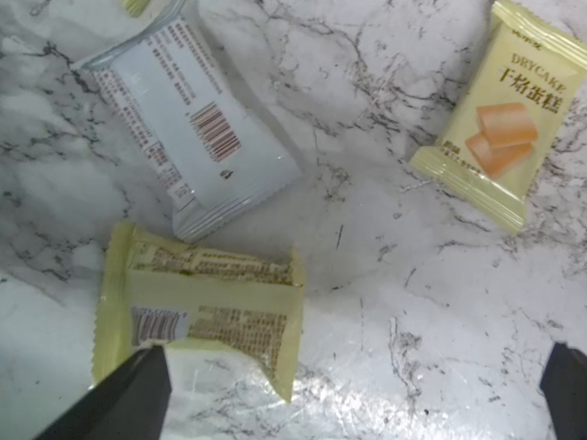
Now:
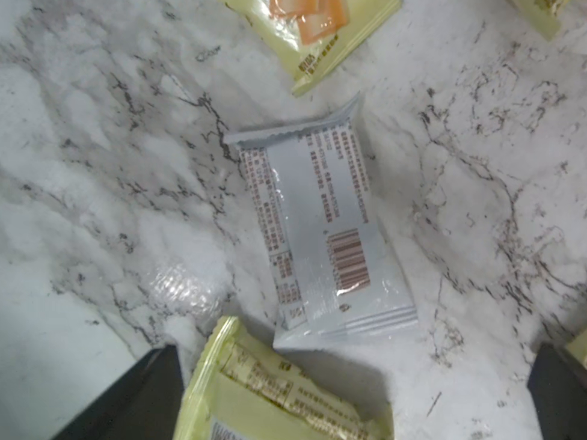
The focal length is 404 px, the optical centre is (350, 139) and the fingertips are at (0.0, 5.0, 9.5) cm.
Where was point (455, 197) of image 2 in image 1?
[305, 57]
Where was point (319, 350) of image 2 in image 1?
[221, 226]
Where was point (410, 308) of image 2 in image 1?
[292, 162]
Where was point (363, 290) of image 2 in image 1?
[237, 152]
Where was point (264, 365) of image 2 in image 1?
[166, 248]
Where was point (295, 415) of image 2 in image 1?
[201, 273]
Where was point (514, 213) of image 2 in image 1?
[360, 54]
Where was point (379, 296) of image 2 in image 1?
[255, 154]
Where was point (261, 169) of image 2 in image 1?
[112, 80]
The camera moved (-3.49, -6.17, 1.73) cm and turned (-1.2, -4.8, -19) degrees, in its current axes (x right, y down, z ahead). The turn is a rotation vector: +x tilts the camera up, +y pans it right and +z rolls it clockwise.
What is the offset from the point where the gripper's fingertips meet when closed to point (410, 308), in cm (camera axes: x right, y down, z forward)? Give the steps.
In image 1: (292, 162)
Lens distortion: small
Without the rotation = (292, 162) rotated by (1.2, 4.8, 19) degrees = (323, 139)
Parallax in y = 139 - 308 = -169 px
Pixels from centre = 139 - 139 = 0 px
Depth = (focal length · move down - pixels from centre · move ahead) / parallax = (404 · (-6.17) - 0 · 1.73) / (-169) = (-2492.68 - 0) / (-169) = -2492.68 / (-169) = 14.7 cm
Right of the camera ≈ 2.2 cm
Down from the camera ≈ 5.7 cm
Offset = (right, down, depth) - fingertips = (2.2, 5.7, 14.7) - (0.0, 5.0, 9.5) = (2.2, 0.7, 5.2) cm
Between the fingers? no
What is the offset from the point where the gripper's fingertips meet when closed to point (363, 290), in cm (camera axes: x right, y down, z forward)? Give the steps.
In image 1: (237, 152)
Lens distortion: small
Without the rotation = (237, 152) rotated by (1.2, 4.8, 19) degrees = (275, 112)
Parallax in y = 112 - 290 = -178 px
Pixels from centre = 112 - 139 = -27 px
Depth = (focal length · move down - pixels from centre · move ahead) / parallax = (404 · (-6.17) - (-27) · 1.73) / (-178) = (-2492.68 - (-46.71)) / (-178) = -2445.97 / (-178) = 13.7 cm
Right of the camera ≈ 0.4 cm
Down from the camera ≈ 4.8 cm
Offset = (right, down, depth) - fingertips = (0.4, 4.8, 13.7) - (0.0, 5.0, 9.5) = (0.4, -0.2, 4.2) cm
Between the fingers? no
